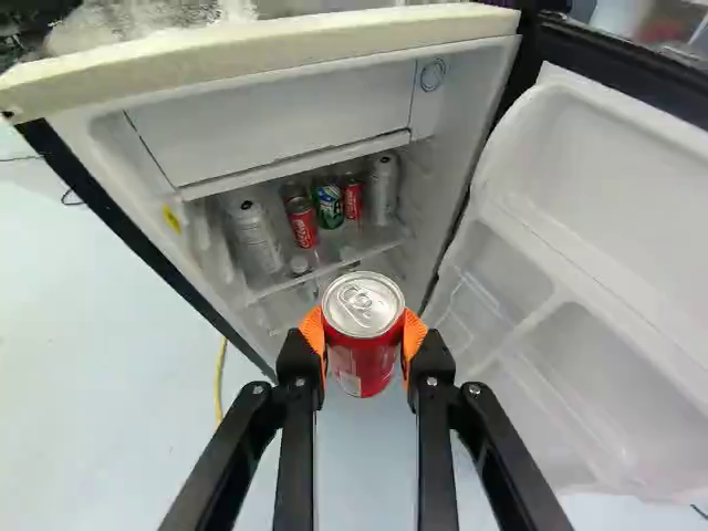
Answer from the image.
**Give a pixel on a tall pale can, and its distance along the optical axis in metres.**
257,237, 0.47 m

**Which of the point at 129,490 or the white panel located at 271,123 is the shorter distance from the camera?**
The white panel located at 271,123

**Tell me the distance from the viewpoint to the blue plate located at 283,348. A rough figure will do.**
Blue plate not visible

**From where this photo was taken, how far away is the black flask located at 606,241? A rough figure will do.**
Not in the image

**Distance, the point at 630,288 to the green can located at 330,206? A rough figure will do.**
Around 0.49 m

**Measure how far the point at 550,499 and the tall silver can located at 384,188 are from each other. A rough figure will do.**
Around 0.54 m

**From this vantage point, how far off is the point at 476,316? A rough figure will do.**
Around 0.43 m

